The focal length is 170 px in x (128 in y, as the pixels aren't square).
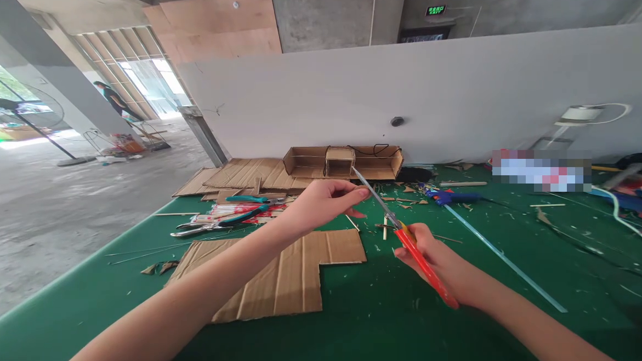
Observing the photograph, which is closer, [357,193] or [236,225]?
[357,193]

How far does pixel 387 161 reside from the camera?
1.773 ft

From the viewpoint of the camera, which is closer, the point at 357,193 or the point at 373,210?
the point at 357,193

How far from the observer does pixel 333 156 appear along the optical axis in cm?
45.4

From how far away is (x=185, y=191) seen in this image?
51.5 centimetres

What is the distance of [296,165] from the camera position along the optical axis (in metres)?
0.534

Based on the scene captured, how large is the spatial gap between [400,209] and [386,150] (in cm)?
20.7

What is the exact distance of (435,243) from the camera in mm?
224

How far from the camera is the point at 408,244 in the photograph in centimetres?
20.3

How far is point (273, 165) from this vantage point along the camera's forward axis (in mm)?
573

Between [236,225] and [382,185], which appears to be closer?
[236,225]

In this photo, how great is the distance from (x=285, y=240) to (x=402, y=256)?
13.9 centimetres

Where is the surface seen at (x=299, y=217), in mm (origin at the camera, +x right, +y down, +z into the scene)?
(-24, 53, 190)

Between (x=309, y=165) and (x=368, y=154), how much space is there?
0.176 metres

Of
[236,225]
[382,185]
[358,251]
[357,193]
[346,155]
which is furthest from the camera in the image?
[382,185]

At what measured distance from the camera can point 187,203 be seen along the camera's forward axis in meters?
0.485

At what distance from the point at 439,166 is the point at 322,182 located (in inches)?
21.33

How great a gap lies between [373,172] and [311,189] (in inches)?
13.24

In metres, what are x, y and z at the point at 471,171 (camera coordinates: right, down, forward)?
(0.479, -0.038, 0.542)

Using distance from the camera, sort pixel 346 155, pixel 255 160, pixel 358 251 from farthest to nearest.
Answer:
pixel 255 160
pixel 346 155
pixel 358 251

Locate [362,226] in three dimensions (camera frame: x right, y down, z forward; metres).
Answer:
(0.088, 0.128, 0.359)

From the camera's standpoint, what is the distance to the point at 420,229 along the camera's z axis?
0.242 metres

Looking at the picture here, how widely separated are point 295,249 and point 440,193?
373mm
